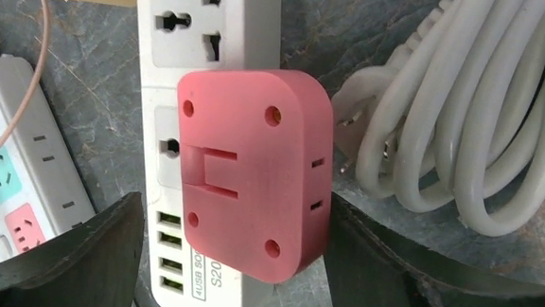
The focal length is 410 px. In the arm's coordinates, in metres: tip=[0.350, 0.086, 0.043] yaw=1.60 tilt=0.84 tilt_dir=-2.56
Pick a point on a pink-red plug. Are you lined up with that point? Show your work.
Pink-red plug: pixel (254, 174)
Going straight down, the gripper lands at: (231, 200)
Error right in the picture ≈ 0.022 m
Error up in the picture ≈ 0.017 m
Picture right, in the arm's axes = (cos(yaw), sin(yaw)) = (cos(1.60), sin(1.60)) = (-0.029, 1.000)
Picture up, in the arm's axes = (-sin(yaw), cos(yaw)) = (-1.000, -0.029)
Move = error right × picture right + error up × picture up = 0.022 × (-0.029, 1.000) + 0.017 × (-1.000, -0.029) = (-0.018, 0.022) m
Target = tip + move = (0.350, 0.086) + (-0.018, 0.022) = (0.332, 0.108) m
Length of the move = √((-0.018)² + 0.022²) = 0.028 m
Lined up (within 0.02 m)? 0.028 ≥ 0.02, so no
